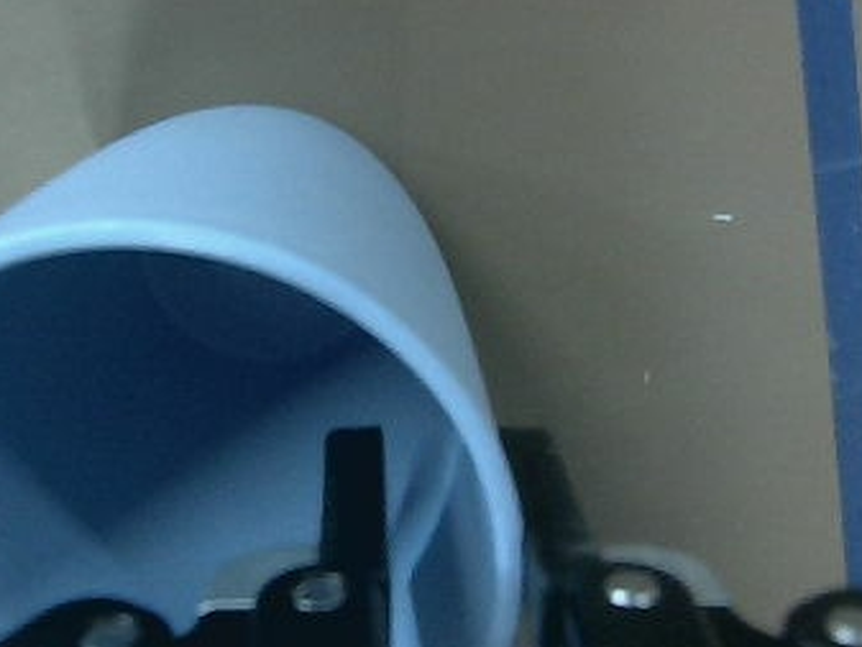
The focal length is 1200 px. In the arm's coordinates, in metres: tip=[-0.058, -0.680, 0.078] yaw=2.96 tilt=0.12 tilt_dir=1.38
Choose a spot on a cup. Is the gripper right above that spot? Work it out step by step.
Cup: at (95, 400)
Spot straight below the gripper: (444, 500)
Offset right in the image ≈ -0.055 m
Offset up in the image ≈ -0.004 m
Image right, in the arm's axes = (cos(yaw), sin(yaw)) = (cos(2.96), sin(2.96)) = (-0.984, 0.181)
Image up, in the arm's axes = (-sin(yaw), cos(yaw)) = (-0.181, -0.984)
Move = offset right × image right + offset up × image up = -0.055 × (-0.984, 0.181) + (-0.004) × (-0.181, -0.984) = (0.055, -0.006) m
Target = tip + move = (-0.058, -0.680) + (0.055, -0.006) = (-0.003, -0.686) m
Length of the move = √(0.055² + (-0.006)²) = 0.055 m
Lined up (within 0.02 m)? 0.055 ≥ 0.02, so no
